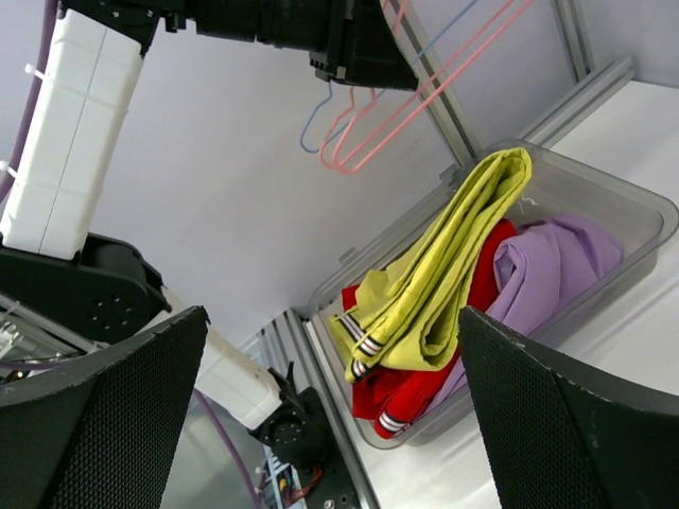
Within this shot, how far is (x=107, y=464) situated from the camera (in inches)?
3.40

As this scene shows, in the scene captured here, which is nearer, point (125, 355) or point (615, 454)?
point (615, 454)

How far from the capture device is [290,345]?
770 mm

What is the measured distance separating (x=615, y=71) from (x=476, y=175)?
1.386 ft

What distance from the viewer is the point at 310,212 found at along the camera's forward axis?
0.738m

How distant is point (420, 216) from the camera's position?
70.6 cm

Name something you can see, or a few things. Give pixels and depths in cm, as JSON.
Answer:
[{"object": "bin", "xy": [636, 207], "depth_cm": 46.8}]

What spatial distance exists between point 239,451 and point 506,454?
2.195 ft

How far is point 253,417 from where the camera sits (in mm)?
492

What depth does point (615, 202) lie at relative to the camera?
0.495 m

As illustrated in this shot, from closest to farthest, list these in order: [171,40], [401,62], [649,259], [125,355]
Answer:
[125,355], [401,62], [649,259], [171,40]

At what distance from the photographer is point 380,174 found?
2.422 feet

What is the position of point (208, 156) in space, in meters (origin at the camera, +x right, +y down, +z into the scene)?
(-0.201, -0.156, 0.638)

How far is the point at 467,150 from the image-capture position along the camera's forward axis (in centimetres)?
65.2

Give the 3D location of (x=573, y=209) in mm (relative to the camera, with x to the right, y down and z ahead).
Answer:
(331, -69, 583)

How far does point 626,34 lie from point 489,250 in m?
0.538

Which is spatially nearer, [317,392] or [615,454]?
[615,454]

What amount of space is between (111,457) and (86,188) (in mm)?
290
